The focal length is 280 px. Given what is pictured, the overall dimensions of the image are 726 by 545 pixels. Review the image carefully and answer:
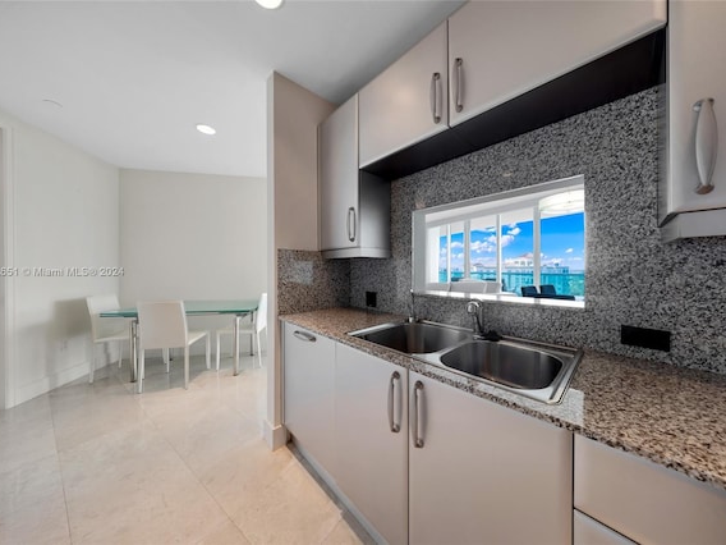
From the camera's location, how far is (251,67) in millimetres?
1791

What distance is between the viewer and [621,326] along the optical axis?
1.02 meters

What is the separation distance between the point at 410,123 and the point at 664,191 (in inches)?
39.1

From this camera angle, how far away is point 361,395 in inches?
46.9

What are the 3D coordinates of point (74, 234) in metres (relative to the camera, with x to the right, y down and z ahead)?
(-3.02, -0.40, 3.01)

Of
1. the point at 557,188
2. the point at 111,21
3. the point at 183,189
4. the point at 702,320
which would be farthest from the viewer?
the point at 183,189

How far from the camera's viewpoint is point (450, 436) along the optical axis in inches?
33.5

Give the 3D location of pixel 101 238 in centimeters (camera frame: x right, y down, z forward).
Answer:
(-305, -40, 335)

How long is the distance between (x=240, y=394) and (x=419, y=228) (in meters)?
2.26

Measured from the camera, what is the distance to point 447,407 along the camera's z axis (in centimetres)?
86

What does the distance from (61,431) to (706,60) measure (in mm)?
3672

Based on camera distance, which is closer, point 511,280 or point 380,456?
point 380,456

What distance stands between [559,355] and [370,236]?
45.6 inches

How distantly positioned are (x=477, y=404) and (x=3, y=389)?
369cm

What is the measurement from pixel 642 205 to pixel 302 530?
1.92 metres

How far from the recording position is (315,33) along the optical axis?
1.51 meters

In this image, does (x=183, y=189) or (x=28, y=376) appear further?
(x=183, y=189)

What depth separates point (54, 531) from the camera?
128 centimetres

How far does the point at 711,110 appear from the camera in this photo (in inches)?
24.1

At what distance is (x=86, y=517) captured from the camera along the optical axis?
1351 millimetres

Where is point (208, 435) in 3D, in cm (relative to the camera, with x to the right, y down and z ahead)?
(-108, 115, 199)

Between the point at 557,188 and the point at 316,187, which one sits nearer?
the point at 557,188

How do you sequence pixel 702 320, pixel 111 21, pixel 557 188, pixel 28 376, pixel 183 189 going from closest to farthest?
pixel 702 320, pixel 557 188, pixel 111 21, pixel 28 376, pixel 183 189
